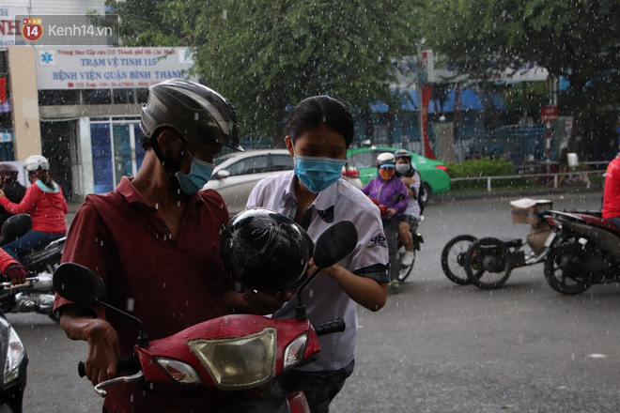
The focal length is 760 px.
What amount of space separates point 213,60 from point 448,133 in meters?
11.8

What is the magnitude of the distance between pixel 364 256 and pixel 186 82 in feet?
2.68

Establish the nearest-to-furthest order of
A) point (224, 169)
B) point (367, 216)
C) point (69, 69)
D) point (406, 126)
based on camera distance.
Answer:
point (367, 216)
point (224, 169)
point (69, 69)
point (406, 126)

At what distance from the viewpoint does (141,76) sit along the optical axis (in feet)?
81.9

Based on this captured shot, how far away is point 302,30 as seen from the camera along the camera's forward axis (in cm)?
1848

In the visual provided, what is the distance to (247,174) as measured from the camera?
49.0ft

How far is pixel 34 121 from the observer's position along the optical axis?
80.5 ft

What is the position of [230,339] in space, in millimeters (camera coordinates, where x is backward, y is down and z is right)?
(-1677, 291, -174)

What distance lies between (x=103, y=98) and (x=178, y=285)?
2508 centimetres

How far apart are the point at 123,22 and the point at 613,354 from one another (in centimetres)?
2849

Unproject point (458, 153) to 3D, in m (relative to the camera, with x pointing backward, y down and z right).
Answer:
(-33.84, -2.35, 6.59)

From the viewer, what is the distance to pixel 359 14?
1911 cm

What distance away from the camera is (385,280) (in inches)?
96.4

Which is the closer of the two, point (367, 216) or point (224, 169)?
point (367, 216)

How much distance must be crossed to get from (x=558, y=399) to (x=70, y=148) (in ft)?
79.0

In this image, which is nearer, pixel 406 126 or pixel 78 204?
pixel 78 204

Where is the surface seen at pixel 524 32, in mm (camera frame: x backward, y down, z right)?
(-21844, -4978, 6132)

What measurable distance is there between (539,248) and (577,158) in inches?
731

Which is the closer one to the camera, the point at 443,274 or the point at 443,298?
the point at 443,298

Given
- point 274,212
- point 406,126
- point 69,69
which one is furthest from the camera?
point 406,126

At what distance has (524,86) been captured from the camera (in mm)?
30688

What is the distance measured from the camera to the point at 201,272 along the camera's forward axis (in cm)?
201

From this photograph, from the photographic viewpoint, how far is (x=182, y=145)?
6.45ft
